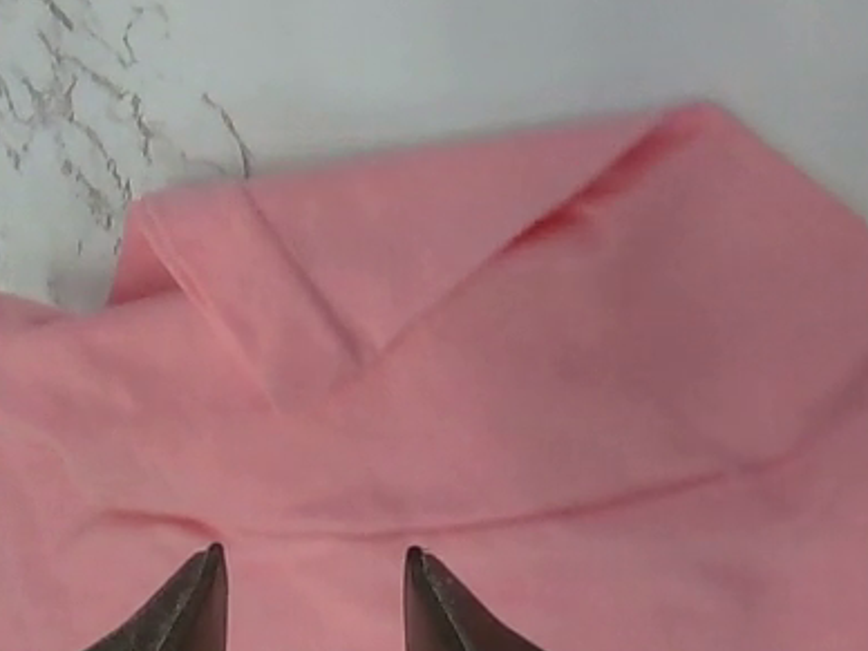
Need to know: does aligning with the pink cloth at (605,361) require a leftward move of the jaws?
no
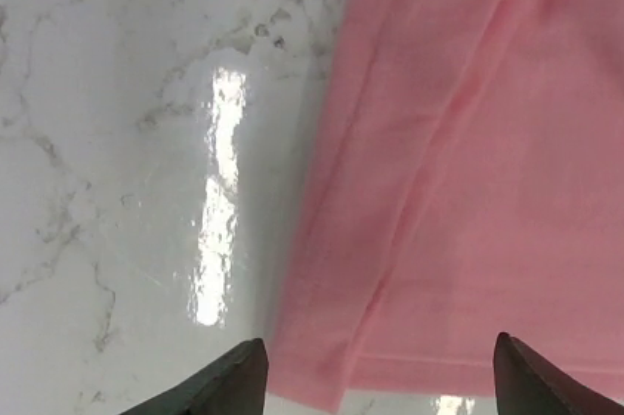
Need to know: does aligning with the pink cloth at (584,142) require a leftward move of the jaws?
no
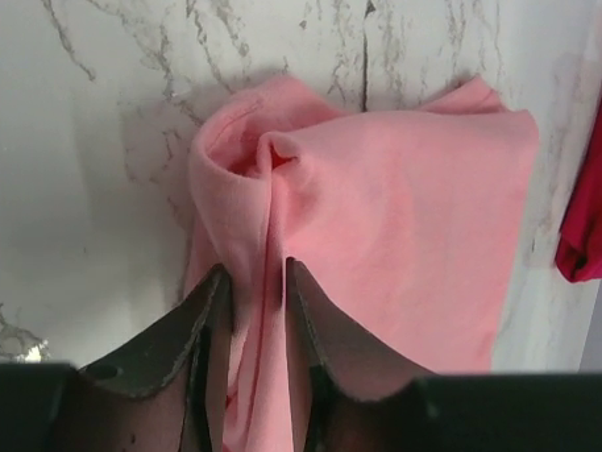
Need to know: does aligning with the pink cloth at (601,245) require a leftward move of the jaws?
no
